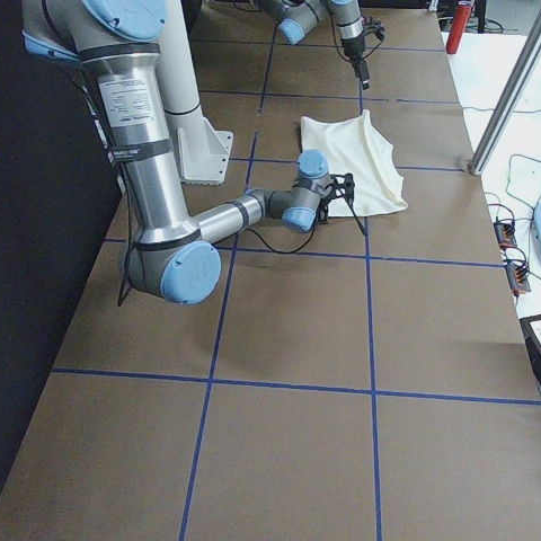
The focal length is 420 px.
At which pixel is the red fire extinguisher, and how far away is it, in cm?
(461, 20), 196.0 cm
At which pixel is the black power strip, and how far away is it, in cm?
(517, 273), 128.2 cm
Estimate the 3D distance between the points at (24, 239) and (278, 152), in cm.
85.9
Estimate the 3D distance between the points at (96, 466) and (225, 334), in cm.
40.6
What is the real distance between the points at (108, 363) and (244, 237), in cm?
51.1
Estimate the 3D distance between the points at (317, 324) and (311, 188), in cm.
35.6
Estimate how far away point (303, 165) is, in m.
1.006
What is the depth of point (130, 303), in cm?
114.6
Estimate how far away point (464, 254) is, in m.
1.245
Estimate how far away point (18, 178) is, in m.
0.920
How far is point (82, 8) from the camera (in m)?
0.548
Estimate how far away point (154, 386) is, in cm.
101.1
